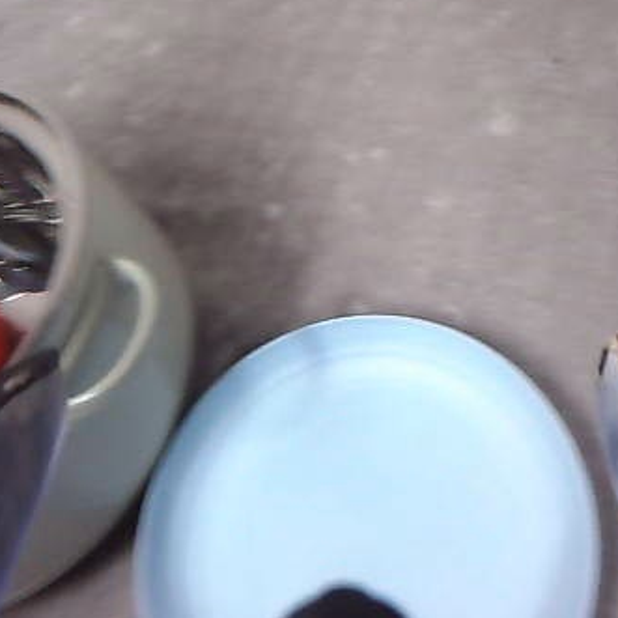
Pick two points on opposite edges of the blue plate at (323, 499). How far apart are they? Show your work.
Physical span ~ 12.3 cm
Edges: (366, 316), (366, 592)
Span in pixels = 592 - 316 = 276 px
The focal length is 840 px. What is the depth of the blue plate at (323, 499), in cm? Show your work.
Depth = focal length * physical span / span in pixels = 840 * 12.3 / 276 = 37.4 cm
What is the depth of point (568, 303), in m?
0.416
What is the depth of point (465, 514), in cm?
8.2
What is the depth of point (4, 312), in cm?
48.2
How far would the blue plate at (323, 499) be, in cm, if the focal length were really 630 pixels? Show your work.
Depth = focal length * physical span / span in pixels = 630 * 12.3 / 276 = 28.1 cm
